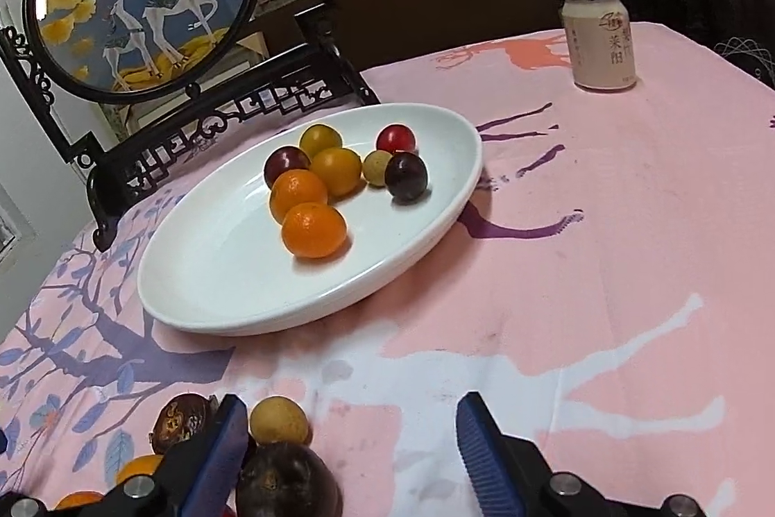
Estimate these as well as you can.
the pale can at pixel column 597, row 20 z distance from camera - 26.3cm.
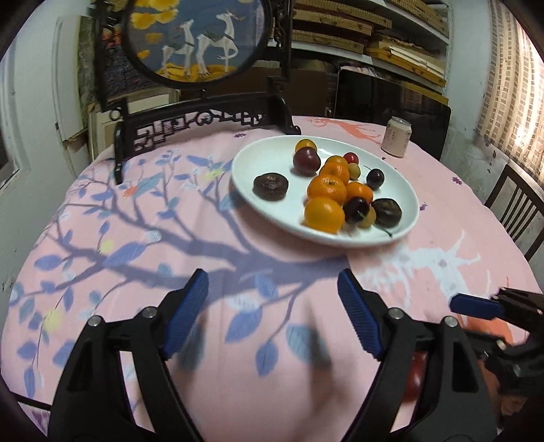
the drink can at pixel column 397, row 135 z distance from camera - 40.1cm.
